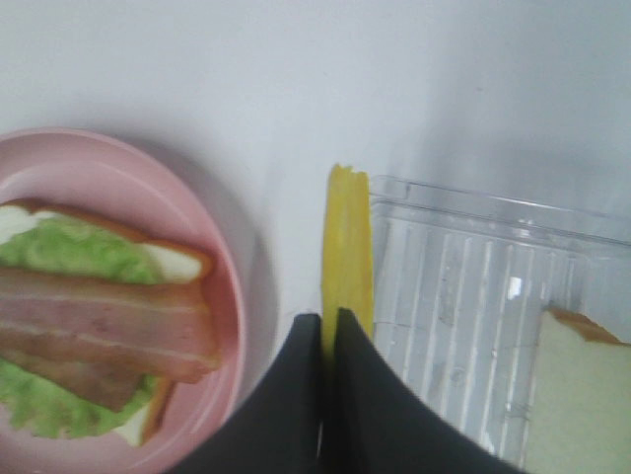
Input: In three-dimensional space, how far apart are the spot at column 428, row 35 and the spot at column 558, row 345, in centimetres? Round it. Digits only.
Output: 17
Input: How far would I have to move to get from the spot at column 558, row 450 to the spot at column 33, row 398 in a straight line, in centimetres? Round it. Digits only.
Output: 27
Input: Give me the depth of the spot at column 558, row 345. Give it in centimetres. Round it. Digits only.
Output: 25
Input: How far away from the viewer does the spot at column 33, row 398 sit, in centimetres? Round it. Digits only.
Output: 26
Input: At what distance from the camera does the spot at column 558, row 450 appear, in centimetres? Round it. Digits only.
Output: 23
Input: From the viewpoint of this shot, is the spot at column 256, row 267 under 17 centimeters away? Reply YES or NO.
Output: NO
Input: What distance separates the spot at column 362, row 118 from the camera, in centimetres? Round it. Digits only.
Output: 27
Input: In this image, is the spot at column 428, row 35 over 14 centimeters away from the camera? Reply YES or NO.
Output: YES
